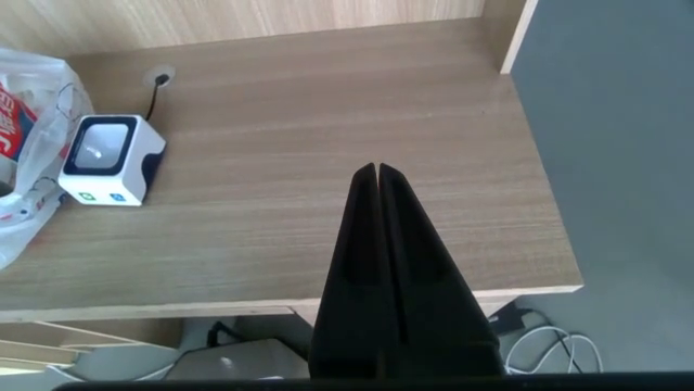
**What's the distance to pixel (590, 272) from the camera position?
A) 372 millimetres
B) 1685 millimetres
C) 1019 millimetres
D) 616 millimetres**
C

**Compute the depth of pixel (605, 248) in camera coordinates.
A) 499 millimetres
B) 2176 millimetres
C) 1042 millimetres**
C

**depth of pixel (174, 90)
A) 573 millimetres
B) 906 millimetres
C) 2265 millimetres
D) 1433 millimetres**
A

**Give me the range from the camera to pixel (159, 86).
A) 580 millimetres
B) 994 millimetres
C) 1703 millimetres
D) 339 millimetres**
A

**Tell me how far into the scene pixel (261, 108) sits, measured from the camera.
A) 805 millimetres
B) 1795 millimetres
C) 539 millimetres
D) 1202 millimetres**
C

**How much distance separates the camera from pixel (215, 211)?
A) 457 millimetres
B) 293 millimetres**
A

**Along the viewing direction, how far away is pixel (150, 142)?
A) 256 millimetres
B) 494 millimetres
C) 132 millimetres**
B

